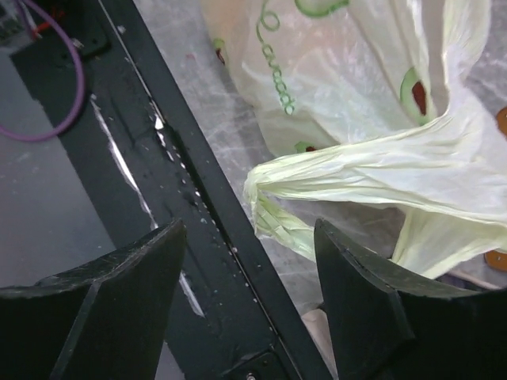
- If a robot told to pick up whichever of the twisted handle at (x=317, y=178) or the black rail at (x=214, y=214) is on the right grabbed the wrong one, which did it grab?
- the black rail
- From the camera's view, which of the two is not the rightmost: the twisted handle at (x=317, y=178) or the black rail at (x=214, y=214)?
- the black rail
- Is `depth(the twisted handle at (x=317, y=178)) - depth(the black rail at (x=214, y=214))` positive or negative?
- negative
